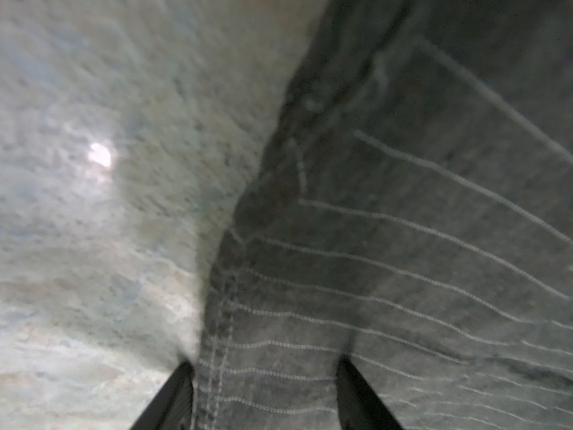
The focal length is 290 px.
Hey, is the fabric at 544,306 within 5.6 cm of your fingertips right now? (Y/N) N.
